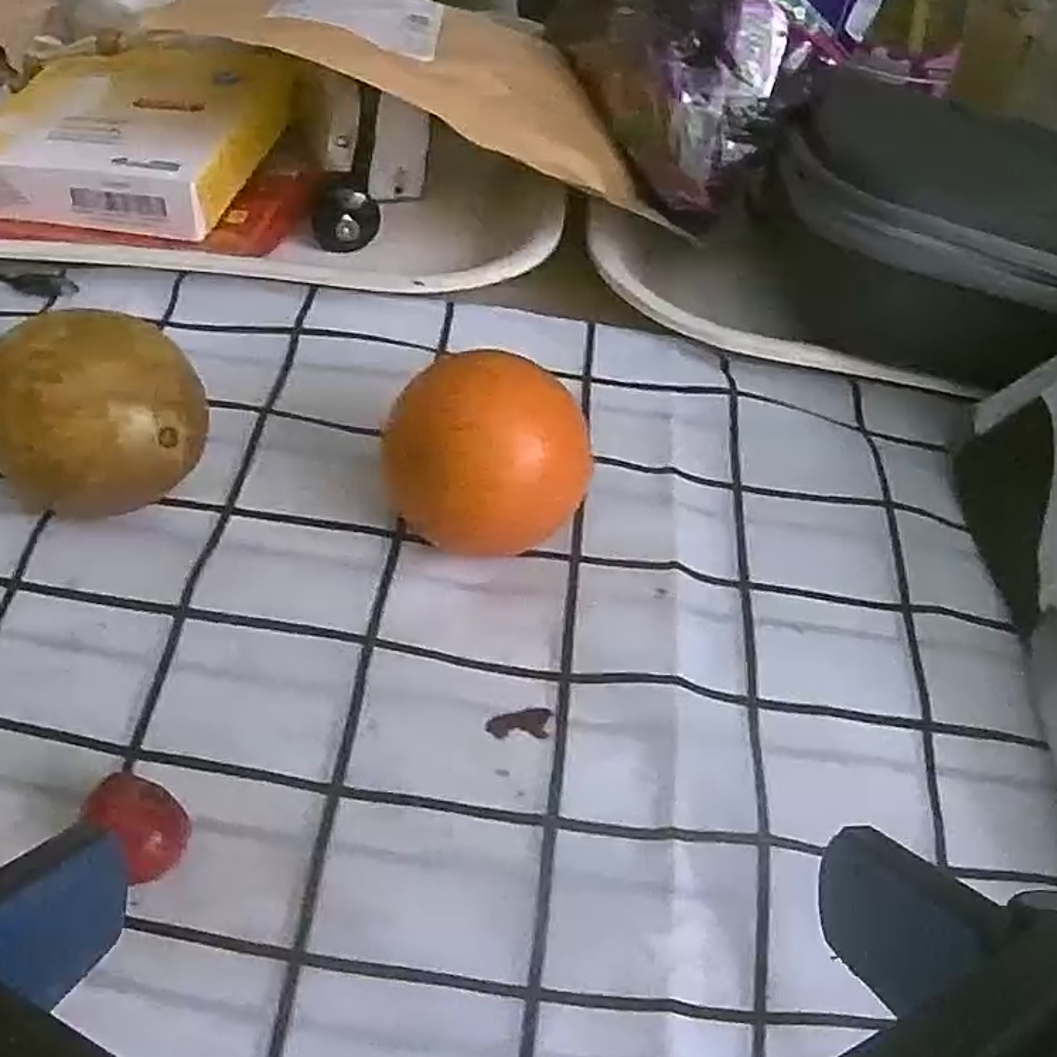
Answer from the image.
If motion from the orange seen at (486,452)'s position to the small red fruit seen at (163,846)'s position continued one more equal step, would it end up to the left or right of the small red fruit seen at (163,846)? Left.
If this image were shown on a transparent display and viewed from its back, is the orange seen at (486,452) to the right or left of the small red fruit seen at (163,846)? Left.
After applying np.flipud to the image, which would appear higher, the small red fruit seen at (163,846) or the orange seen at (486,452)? The small red fruit.
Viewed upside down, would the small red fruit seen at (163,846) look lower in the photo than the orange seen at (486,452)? No.
